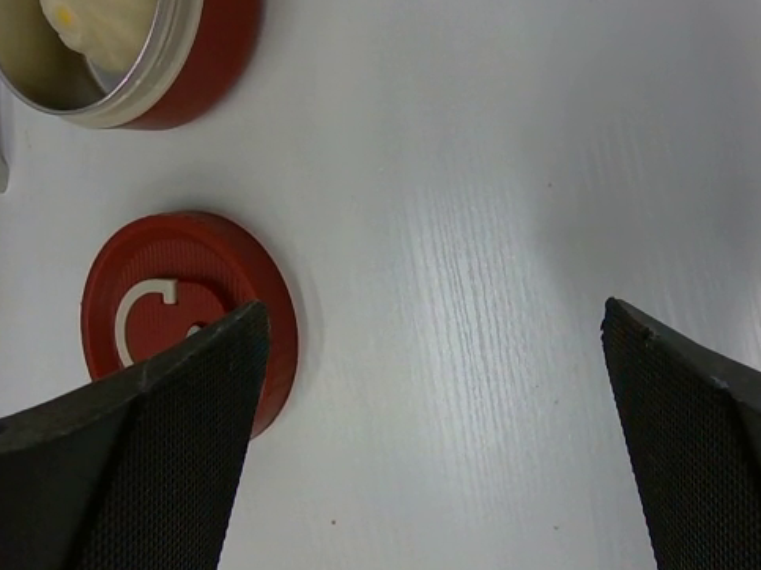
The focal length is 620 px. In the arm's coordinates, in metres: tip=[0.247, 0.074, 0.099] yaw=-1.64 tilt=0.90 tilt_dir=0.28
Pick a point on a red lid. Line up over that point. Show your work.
Red lid: pixel (170, 273)
Where the gripper would land: (529, 273)
Offset right in the picture ≈ -0.166 m
Offset up in the picture ≈ -0.004 m
Picture right, in the arm's axes = (cos(yaw), sin(yaw)) = (cos(-1.64), sin(-1.64)) = (-0.069, -0.998)
Picture up, in the arm's axes = (-sin(yaw), cos(yaw)) = (0.998, -0.069)
Move = offset right · picture right + offset up · picture up = -0.166 · (-0.069, -0.998) + (-0.004) · (0.998, -0.069) = (0.007, 0.166) m
New position = tip + move = (0.247, 0.074) + (0.007, 0.166) = (0.254, 0.240) m
Distance to move = √(0.007² + 0.166²) = 0.166 m
Lined up before the move (within 0.02 m)? 0.166 ≥ 0.02, so no
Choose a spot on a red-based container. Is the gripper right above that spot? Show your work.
Red-based container: pixel (202, 37)
Where the gripper would land: (529, 273)
Offset right in the picture ≈ -0.119 m
Offset up in the picture ≈ 0.092 m
Picture right, in the arm's axes = (cos(yaw), sin(yaw)) = (cos(-1.64), sin(-1.64)) = (-0.069, -0.998)
Picture up, in the arm's axes = (-sin(yaw), cos(yaw)) = (0.998, -0.069)
Move = offset right · picture right + offset up · picture up = -0.119 · (-0.069, -0.998) + 0.092 · (0.998, -0.069) = (0.100, 0.112) m
New position = tip + move = (0.247, 0.074) + (0.100, 0.112) = (0.347, 0.186) m
Distance to move = √(0.100² + 0.112²) = 0.150 m
Lined up (within 0.02 m)? 0.150 ≥ 0.02, so no
